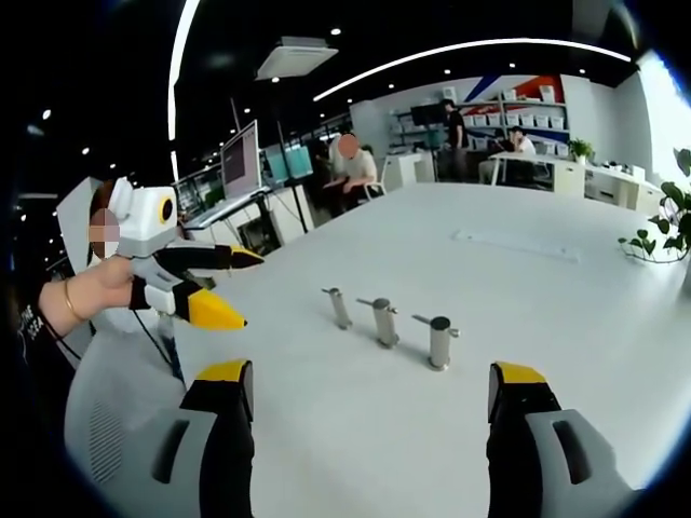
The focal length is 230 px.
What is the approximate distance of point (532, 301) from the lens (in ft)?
0.854

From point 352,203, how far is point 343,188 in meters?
0.207

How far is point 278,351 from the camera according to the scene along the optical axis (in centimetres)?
29.2

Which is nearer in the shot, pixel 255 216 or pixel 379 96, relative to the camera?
pixel 255 216

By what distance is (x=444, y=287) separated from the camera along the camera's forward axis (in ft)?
1.127

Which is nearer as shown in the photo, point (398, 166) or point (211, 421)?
point (211, 421)

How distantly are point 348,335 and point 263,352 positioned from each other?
126 mm

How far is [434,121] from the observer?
329.9 centimetres

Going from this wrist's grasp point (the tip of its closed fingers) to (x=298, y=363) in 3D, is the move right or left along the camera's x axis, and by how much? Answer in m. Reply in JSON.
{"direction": "left", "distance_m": 0.082}

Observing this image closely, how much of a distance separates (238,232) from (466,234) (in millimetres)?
1897

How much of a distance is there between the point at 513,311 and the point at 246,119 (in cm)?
548.4

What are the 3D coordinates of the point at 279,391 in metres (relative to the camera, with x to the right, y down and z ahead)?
(-0.095, 0.151, 0.230)

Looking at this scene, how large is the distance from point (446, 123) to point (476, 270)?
4.218 metres

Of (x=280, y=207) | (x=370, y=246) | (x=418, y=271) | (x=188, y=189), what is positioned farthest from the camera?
(x=188, y=189)

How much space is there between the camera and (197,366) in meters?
0.273

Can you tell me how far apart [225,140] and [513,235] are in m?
5.897

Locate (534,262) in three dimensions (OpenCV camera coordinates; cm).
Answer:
(32.4, -0.2, 33.5)

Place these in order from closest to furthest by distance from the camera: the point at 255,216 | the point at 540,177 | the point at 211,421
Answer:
the point at 211,421 < the point at 255,216 < the point at 540,177

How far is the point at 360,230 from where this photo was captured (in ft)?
2.112

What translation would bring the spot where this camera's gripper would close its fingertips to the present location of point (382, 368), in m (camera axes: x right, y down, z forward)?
(0.022, 0.057, 0.114)

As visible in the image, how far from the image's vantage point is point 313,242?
636mm

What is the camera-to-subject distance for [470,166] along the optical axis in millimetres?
3855

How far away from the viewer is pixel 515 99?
309.8 centimetres

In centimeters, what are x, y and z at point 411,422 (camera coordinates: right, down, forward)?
(4.9, 14.8, 17.3)

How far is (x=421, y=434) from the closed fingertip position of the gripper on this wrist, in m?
0.111

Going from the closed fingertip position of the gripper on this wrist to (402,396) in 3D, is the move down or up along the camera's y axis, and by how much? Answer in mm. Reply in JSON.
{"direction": "down", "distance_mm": 73}
